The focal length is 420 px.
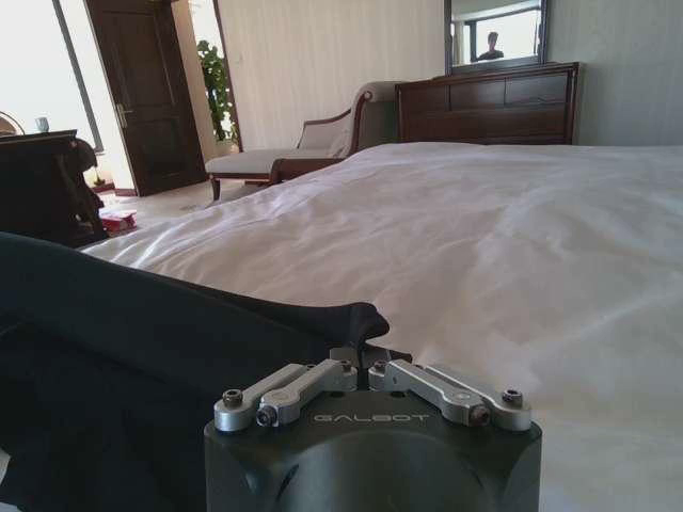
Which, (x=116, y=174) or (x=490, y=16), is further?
(x=116, y=174)

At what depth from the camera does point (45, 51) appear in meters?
4.45

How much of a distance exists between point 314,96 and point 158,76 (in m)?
2.02

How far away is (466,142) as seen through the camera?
9.368 feet

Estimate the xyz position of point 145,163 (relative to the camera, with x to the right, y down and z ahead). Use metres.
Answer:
(-2.169, -1.086, 4.713)

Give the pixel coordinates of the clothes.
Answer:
(140, 353)

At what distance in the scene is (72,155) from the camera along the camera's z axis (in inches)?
120.43

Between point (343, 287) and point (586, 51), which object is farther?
point (586, 51)

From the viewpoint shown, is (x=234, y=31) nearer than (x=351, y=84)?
No

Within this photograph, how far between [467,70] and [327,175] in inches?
97.17

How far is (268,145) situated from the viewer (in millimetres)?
4439

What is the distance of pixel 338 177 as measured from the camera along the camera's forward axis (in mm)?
1066

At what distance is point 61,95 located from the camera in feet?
15.14

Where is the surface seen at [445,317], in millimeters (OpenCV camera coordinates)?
(106, 57, 406)

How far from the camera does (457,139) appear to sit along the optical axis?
2.88 m

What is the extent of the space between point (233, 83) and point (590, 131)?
3.39m

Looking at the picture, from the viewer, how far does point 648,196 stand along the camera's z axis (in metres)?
0.62

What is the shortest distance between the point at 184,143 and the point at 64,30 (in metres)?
1.64
